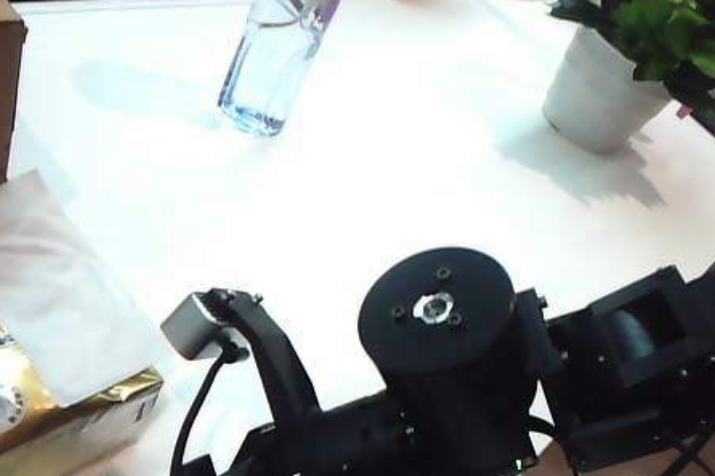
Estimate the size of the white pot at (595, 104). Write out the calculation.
Actual size ≈ 12.3 cm
Opposite edges: (559, 67), (637, 129)
Apparent size = √((637 - 559)² + (129 - 67)²) = 100 px
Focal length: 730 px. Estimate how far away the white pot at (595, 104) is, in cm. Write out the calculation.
Distance from the camera = focal length × actual size / apparent size = 730 × 12.3 / 100 = 89.8 cm
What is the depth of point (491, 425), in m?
0.280
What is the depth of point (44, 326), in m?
0.359
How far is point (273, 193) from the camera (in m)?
0.600
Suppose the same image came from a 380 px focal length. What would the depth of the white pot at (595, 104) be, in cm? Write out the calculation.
Distance from the camera = focal length × actual size / apparent size = 380 × 12.3 / 100 = 46.7 cm
